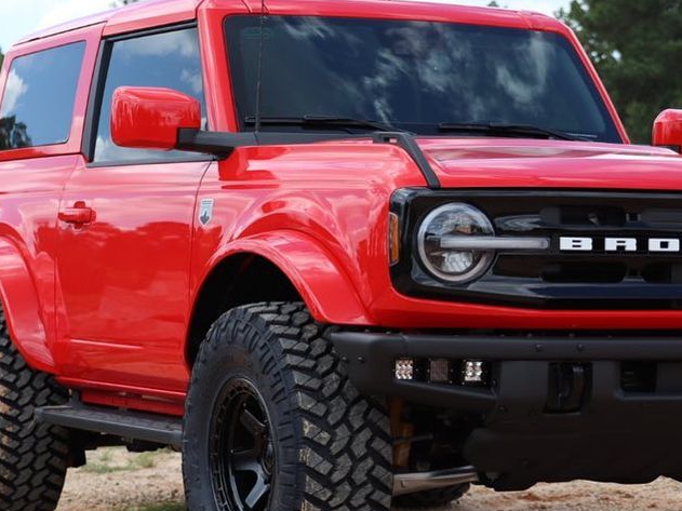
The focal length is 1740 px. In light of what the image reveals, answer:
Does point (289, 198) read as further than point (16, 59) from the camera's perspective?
No

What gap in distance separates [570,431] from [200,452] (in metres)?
1.35

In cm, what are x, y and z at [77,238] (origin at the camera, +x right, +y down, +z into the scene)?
(-106, -7, 707)

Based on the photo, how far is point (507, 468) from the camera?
17.4ft

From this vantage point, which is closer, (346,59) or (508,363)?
(508,363)

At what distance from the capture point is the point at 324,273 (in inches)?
208

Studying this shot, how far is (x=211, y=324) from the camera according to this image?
6.19 metres

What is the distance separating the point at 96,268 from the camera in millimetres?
6909

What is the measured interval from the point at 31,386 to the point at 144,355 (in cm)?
111

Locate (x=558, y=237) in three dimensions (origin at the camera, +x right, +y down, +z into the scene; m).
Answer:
(0.64, -0.05, 5.08)

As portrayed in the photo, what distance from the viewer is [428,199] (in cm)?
502

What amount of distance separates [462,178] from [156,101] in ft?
4.51

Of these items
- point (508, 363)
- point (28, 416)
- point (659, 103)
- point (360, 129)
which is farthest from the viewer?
point (659, 103)

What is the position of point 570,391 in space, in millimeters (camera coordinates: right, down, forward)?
(669, 397, 5041)

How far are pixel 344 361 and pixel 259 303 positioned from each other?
1.93 feet

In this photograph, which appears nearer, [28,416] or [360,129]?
[360,129]

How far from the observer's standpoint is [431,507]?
8.66 metres

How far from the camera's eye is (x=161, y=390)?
21.8 ft

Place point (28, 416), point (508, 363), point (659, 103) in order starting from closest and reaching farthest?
point (508, 363), point (28, 416), point (659, 103)

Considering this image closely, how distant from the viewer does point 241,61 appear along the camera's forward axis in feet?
21.3

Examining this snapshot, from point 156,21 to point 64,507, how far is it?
294 cm

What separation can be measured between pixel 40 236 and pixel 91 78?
2.33 feet

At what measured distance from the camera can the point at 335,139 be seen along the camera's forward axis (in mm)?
6057
